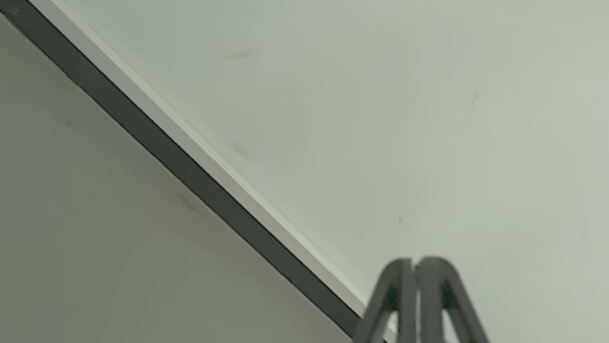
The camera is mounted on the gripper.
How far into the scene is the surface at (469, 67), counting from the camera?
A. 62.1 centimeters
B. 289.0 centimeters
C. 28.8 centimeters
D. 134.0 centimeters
A
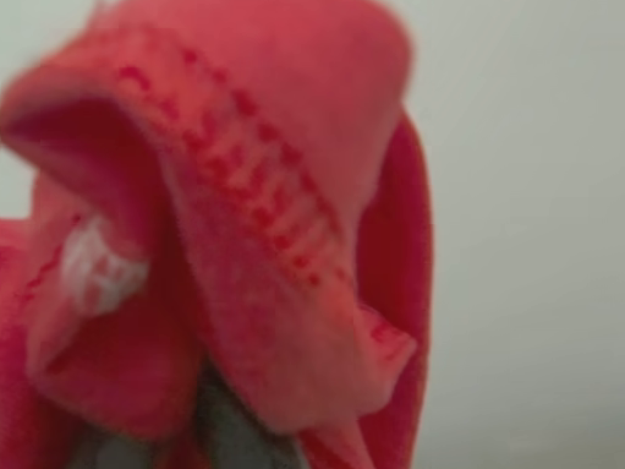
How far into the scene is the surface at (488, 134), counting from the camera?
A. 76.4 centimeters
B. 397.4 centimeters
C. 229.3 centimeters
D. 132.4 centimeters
A
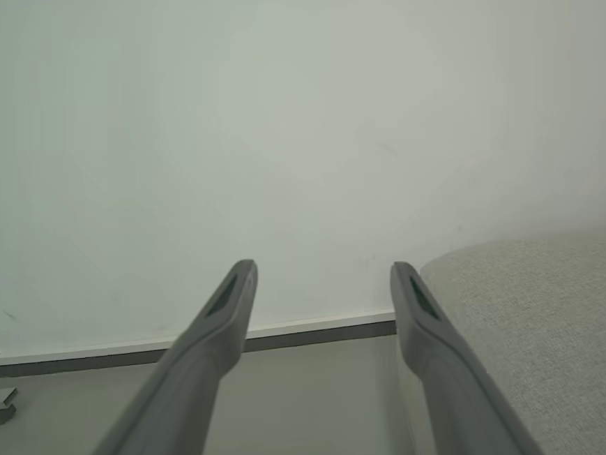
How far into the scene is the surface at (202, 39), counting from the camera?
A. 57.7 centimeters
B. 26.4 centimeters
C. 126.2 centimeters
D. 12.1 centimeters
A
